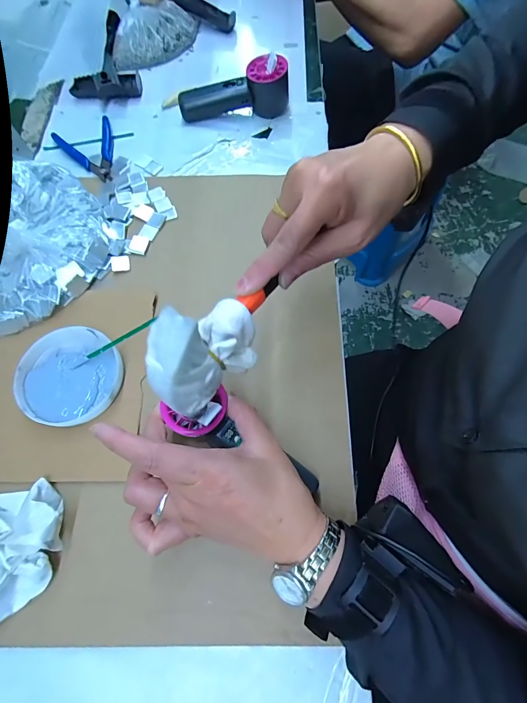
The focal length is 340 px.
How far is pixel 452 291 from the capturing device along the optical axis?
1211 millimetres

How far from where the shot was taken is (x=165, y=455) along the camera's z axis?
0.228 metres

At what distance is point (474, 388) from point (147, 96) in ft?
1.957

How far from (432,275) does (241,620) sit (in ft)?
4.078

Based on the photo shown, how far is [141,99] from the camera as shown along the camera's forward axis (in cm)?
51.2

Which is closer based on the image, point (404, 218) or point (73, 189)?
point (404, 218)

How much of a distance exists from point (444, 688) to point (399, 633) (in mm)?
36

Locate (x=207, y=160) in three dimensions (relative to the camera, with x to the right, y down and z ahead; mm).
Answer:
(-77, -264, 464)

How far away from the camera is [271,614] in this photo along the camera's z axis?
283 millimetres

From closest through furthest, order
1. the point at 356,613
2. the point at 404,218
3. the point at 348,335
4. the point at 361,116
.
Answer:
the point at 356,613
the point at 404,218
the point at 361,116
the point at 348,335

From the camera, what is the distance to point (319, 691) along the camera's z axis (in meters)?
0.264

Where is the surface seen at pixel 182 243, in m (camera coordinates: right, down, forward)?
(-0.126, -0.169, 0.525)

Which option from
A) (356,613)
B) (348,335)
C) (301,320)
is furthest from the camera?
(348,335)

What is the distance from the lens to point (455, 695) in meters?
0.207

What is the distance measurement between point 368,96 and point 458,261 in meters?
0.751

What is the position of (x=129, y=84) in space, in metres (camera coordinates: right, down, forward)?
(-0.208, -0.414, 0.520)

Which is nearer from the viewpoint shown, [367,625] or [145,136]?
[367,625]

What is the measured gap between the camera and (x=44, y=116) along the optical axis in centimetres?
50.6

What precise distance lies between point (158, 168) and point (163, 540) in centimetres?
45.2

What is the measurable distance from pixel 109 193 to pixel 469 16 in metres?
0.604

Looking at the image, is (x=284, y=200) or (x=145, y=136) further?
(x=145, y=136)

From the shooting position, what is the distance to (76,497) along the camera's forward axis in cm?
31.2

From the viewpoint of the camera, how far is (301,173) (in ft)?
0.768
